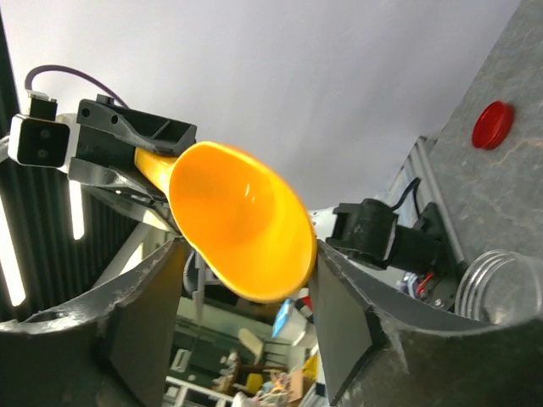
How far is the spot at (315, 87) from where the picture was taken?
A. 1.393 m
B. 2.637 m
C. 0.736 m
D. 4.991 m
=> C
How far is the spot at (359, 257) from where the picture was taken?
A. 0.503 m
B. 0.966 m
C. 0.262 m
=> A
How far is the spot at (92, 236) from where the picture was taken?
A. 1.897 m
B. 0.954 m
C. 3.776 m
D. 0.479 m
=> C
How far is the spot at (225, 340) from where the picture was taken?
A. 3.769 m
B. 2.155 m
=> A
